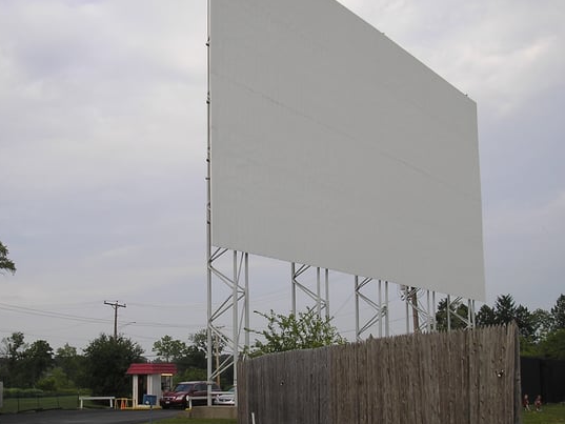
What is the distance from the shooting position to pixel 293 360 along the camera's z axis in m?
19.4

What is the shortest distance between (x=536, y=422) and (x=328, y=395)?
16.8 m

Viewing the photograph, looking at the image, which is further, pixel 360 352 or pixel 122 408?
pixel 122 408

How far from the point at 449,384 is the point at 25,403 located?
49.2m

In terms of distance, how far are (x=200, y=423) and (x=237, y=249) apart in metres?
6.48

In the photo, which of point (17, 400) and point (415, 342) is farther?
point (17, 400)

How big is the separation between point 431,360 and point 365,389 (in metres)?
2.44

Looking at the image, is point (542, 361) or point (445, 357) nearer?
point (445, 357)

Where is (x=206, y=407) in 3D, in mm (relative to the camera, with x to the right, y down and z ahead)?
(-3014, 7800, 33922)

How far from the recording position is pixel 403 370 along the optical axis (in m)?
14.1

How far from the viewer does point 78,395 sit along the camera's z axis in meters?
73.4

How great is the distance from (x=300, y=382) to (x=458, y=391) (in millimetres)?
6586

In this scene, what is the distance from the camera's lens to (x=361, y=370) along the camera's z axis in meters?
15.7

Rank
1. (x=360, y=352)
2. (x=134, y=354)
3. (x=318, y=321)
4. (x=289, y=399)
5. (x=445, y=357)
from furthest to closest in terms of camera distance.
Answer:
1. (x=134, y=354)
2. (x=318, y=321)
3. (x=289, y=399)
4. (x=360, y=352)
5. (x=445, y=357)

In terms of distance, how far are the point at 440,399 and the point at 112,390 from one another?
193 ft

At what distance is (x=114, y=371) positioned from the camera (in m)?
68.8

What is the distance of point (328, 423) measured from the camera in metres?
17.0

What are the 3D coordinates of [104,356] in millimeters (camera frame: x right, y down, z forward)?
(-14367, 11667, 68455)

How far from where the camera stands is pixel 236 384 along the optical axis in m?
25.3

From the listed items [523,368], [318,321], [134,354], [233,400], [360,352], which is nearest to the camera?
[360,352]

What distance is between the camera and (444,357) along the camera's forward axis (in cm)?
1301

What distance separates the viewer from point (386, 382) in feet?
48.1

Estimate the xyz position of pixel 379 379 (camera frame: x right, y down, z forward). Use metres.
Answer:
(1.67, 2.90, 14.96)
